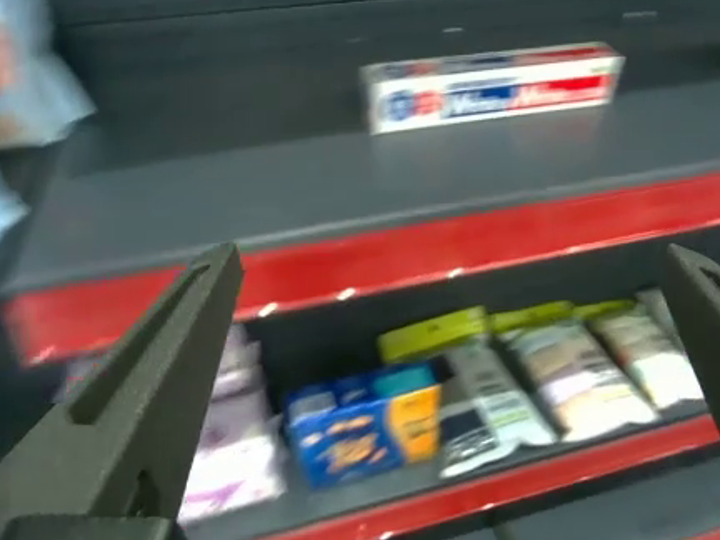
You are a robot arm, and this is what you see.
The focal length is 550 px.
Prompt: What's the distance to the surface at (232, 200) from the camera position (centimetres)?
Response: 40.3

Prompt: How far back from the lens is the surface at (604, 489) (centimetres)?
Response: 103.6

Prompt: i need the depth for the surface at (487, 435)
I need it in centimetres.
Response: 66.7

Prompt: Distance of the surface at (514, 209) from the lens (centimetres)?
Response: 37.8

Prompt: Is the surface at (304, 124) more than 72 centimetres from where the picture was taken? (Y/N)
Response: N.

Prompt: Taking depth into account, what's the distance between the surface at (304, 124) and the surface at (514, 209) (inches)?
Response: 8.2

